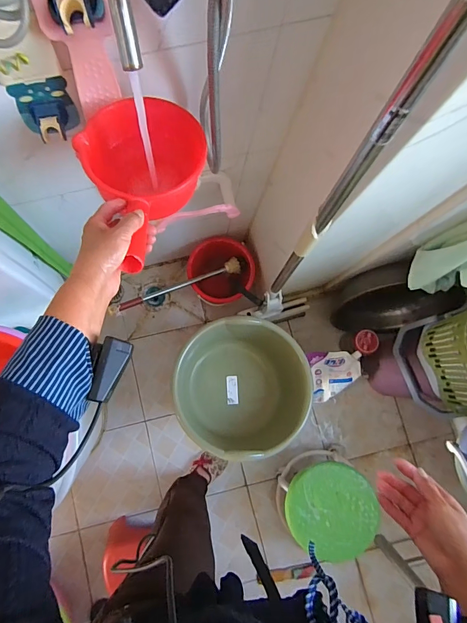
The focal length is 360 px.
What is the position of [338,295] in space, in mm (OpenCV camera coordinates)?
(343, -48, 1268)

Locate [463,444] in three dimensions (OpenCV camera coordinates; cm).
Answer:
(61.9, 36.5, 105.6)

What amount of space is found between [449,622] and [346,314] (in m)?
1.097

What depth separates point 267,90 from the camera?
0.670m

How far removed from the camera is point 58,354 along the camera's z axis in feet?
1.088

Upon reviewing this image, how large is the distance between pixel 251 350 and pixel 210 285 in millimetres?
362

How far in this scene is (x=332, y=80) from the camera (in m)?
0.595

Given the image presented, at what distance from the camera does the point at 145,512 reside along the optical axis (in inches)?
46.66

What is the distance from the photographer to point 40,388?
0.311 m

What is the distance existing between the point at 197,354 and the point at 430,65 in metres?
0.797

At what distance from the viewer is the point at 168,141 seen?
566 millimetres

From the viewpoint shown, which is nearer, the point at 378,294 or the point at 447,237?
the point at 447,237

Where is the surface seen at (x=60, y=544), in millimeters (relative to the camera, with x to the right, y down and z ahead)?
(-569, 764, 1106)

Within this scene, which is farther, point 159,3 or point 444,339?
point 444,339

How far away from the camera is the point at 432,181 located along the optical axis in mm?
880

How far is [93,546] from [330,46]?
143.6 centimetres

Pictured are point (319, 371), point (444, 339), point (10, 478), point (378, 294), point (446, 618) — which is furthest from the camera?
point (378, 294)

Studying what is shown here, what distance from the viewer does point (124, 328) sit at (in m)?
1.283

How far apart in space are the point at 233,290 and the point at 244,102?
2.245ft

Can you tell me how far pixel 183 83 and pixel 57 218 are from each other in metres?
0.449

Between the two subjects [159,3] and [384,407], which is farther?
[384,407]

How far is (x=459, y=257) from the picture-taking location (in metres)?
0.879

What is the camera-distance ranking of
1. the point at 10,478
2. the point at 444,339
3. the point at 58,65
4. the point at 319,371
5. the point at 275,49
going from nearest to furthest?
the point at 10,478 < the point at 58,65 < the point at 275,49 < the point at 444,339 < the point at 319,371
